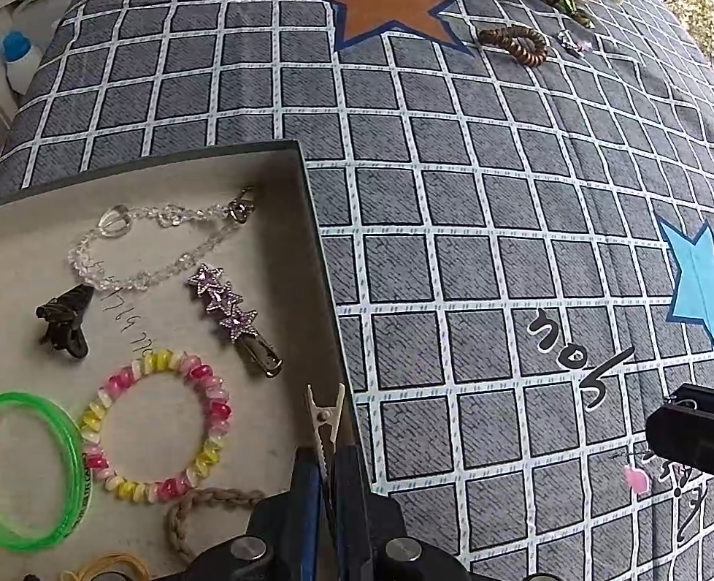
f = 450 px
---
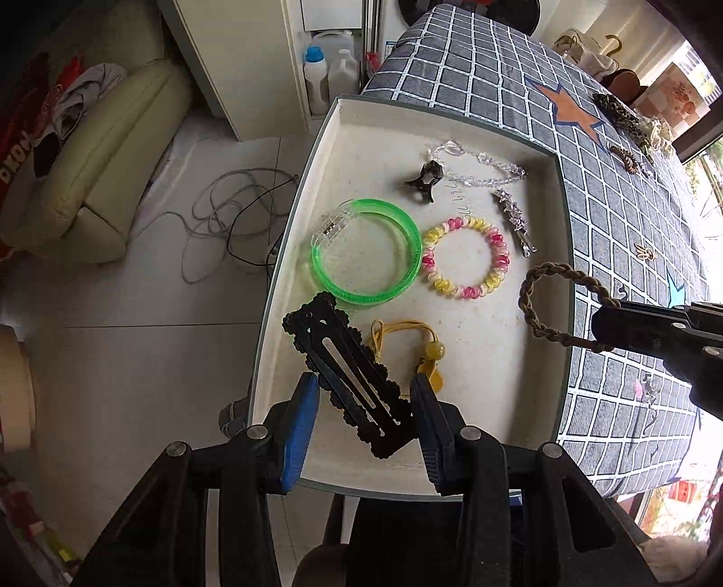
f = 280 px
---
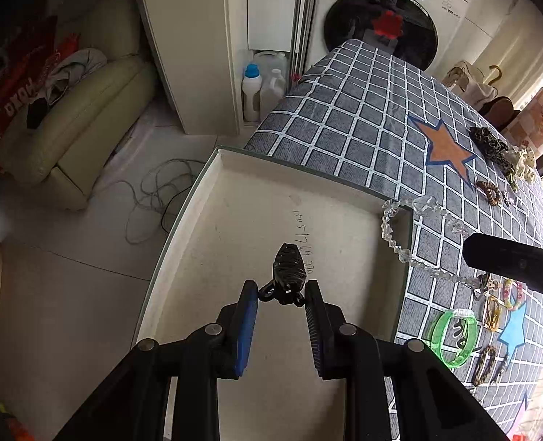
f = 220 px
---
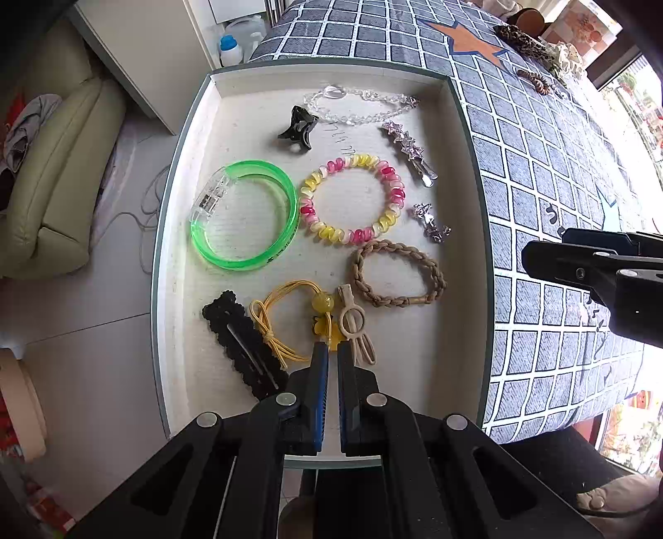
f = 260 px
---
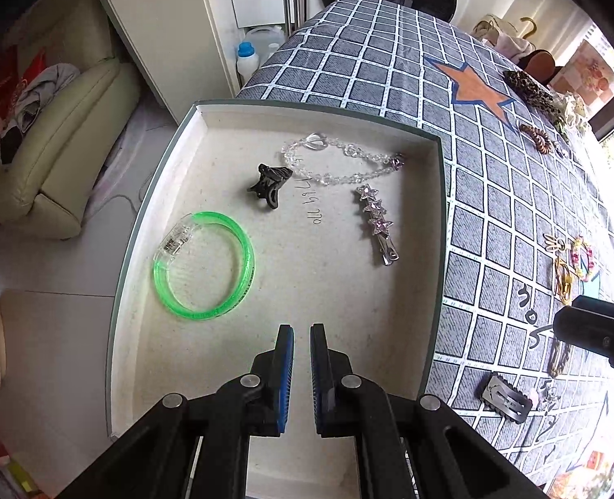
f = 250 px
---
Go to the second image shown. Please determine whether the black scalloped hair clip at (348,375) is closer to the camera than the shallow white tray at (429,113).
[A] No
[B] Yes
[B]
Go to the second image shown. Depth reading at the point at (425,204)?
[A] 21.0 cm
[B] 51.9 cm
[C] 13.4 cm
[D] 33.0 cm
[A]
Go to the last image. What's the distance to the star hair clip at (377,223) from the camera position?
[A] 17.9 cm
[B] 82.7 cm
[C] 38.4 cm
[A]
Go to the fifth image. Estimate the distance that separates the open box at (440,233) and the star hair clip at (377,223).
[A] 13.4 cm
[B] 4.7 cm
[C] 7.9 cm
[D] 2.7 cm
[B]
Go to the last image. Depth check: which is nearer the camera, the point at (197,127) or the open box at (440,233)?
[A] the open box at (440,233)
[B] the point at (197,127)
[A]
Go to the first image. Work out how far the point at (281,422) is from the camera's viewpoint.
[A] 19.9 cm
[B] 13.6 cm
[A]
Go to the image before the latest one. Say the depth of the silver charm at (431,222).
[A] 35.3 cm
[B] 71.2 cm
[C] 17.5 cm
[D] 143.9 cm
[C]
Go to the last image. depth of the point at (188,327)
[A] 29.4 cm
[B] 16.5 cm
[B]
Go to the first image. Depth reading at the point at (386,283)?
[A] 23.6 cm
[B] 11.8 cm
[A]
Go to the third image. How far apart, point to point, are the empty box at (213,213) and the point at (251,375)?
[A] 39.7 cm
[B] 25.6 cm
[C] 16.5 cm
[C]
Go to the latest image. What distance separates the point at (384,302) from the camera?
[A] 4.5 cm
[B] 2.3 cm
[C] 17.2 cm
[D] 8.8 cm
[C]
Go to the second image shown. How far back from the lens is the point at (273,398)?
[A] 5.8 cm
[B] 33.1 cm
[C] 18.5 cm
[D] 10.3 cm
[C]
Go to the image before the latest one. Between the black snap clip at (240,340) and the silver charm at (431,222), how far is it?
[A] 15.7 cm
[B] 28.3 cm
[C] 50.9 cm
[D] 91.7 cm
[A]
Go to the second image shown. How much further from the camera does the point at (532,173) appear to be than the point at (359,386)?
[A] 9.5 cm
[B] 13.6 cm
[A]
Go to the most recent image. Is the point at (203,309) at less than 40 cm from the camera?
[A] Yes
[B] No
[A]
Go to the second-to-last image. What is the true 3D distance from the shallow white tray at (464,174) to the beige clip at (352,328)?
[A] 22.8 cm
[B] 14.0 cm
[B]
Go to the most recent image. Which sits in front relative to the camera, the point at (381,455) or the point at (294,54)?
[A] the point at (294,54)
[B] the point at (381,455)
[B]
